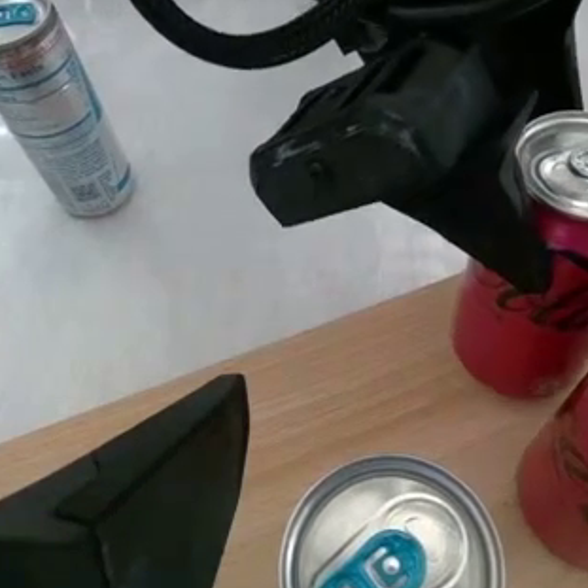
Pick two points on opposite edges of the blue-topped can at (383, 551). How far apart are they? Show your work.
Physical span ~ 5.1 cm
Endpoints: (282, 551), (501, 551)
Span in the image = 501 - 282 = 219 px
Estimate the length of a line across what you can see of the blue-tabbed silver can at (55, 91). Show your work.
Physical span ~ 5.1 cm
Endpoints: (8, 124), (84, 71)
Span in the image = sqrt((84 - 8)**2 + (124 - 71)**2) = 93 px
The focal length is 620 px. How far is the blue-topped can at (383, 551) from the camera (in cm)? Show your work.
Distance from the camera = focal length * physical span / span in the image = 620 * 5.1 / 219 = 14.4 cm
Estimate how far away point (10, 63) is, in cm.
30.2
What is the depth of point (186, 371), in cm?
35.6
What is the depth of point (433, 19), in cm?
14.7
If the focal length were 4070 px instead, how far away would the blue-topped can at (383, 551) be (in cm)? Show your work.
Distance from the camera = focal length * physical span / span in the image = 4070 * 5.1 / 219 = 94.8 cm
